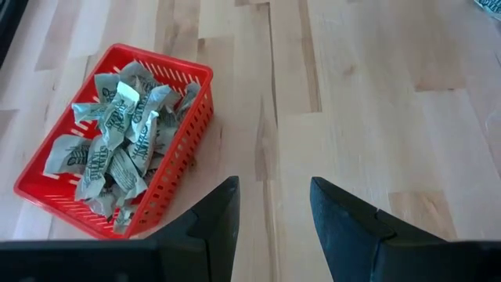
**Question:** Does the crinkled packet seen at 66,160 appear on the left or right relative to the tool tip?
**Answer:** Left

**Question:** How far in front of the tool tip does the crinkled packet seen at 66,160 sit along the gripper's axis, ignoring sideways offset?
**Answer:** 9.3cm

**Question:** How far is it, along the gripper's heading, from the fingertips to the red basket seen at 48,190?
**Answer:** 8.7cm

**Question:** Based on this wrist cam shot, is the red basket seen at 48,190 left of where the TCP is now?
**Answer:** Yes

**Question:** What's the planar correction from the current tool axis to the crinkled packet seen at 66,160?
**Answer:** Left by 16.4cm / down by 2.9cm

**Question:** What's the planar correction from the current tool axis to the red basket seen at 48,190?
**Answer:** Left by 18.2cm / down by 5.4cm

